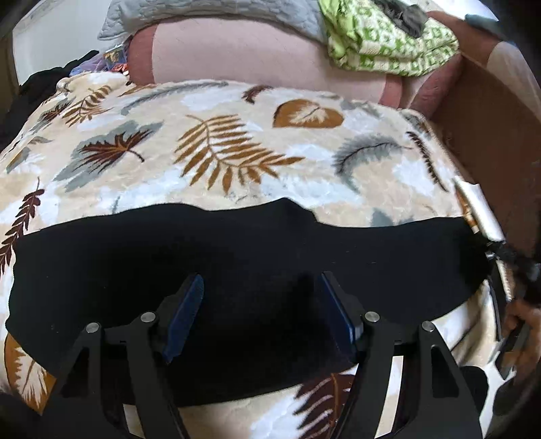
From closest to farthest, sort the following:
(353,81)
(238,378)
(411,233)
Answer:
(238,378), (411,233), (353,81)

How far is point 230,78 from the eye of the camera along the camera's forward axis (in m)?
0.42

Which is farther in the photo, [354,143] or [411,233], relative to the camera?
[354,143]

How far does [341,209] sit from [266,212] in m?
0.09

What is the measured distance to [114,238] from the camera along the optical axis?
12.6cm

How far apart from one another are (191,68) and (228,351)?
0.55m

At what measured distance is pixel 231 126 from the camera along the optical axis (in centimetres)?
27.3

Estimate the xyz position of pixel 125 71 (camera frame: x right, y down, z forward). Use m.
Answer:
(-0.372, -0.413, 0.374)

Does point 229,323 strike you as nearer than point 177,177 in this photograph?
Yes

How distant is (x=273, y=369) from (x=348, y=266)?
9.6cm

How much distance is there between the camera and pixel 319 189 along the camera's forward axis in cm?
22.2

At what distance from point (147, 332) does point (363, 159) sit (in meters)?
0.32

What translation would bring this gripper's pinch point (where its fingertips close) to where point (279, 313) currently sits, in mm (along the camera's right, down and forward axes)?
(13, 25, -7)

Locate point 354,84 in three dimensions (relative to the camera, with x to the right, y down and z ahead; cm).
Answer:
(25.2, -36.2, 42.3)

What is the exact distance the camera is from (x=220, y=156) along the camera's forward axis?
0.23 metres

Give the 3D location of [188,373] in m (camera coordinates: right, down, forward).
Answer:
(-0.045, 0.096, 0.099)

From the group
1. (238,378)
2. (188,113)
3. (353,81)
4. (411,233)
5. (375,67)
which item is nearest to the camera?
(238,378)

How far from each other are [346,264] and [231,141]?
198 mm

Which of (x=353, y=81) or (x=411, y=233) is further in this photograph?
(x=353, y=81)

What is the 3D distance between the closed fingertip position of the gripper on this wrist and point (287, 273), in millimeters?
21

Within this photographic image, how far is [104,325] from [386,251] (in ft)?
0.77

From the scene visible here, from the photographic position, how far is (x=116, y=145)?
0.745 ft

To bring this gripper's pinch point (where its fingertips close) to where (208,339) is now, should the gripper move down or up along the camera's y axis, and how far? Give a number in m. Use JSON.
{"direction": "down", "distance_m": 0.038}

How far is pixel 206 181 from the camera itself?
20.9 cm

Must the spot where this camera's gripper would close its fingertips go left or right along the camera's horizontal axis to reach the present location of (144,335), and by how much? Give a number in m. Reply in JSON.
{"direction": "left", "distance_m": 0.043}

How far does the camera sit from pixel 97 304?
0.333 feet

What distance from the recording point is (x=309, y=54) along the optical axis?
37.6cm
